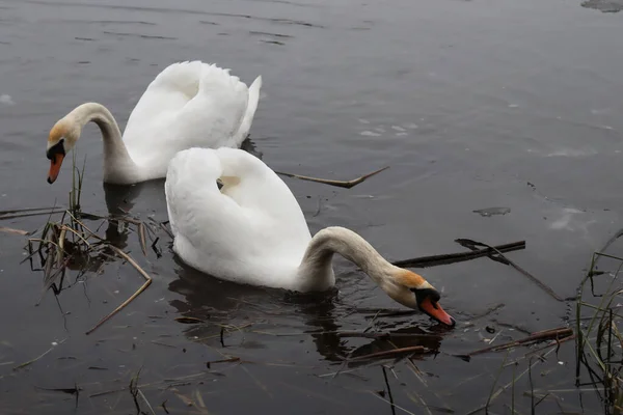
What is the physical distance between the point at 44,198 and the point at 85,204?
44 cm

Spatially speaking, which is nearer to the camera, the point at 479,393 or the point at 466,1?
the point at 479,393

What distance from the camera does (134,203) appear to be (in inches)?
395

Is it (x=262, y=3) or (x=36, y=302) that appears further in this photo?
(x=262, y=3)

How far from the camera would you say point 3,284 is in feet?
26.5

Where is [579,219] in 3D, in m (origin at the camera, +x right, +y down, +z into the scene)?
(2.61, 0.12, 9.31)

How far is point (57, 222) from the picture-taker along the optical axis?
8891mm

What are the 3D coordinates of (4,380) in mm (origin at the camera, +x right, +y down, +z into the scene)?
(-2118, 1193, 6621)

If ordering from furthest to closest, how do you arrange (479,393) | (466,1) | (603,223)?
(466,1), (603,223), (479,393)

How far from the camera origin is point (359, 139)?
1159 cm

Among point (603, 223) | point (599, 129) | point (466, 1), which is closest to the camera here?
point (603, 223)

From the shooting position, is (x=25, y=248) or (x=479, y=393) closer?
(x=479, y=393)

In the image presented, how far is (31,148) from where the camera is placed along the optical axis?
11.2 m

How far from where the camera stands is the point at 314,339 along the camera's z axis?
286 inches

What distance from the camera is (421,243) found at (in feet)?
29.2

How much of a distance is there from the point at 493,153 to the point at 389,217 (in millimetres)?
2258

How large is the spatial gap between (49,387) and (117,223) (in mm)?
2975

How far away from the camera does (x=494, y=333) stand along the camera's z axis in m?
7.22

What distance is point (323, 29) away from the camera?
610 inches

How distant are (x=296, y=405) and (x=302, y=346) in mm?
794

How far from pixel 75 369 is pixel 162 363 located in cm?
61

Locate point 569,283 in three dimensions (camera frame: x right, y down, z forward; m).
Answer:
(2.18, 0.64, 8.09)

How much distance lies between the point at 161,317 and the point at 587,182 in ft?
16.4
